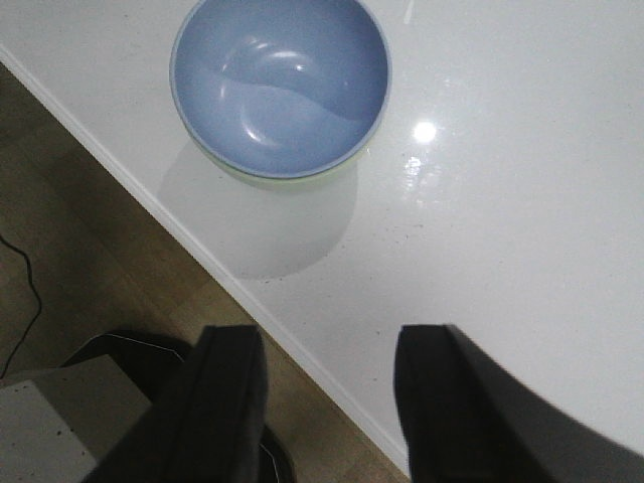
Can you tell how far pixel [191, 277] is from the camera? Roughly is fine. approx. 106 centimetres
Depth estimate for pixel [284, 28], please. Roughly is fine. approx. 35 centimetres
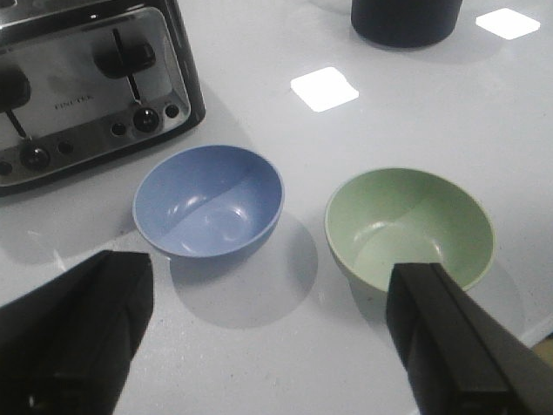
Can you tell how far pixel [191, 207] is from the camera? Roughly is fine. approx. 44 centimetres
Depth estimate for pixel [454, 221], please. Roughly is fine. approx. 38 centimetres
